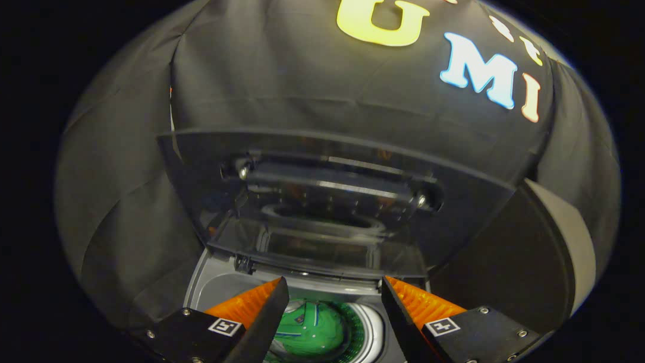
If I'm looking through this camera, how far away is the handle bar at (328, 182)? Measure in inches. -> about 5.6 inches
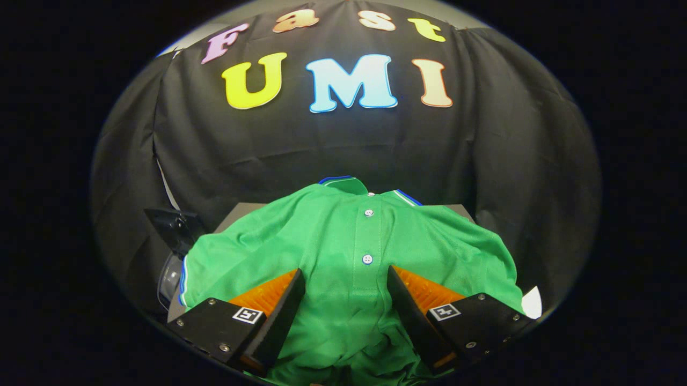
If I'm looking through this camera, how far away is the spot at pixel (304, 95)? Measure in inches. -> about 22.7 inches
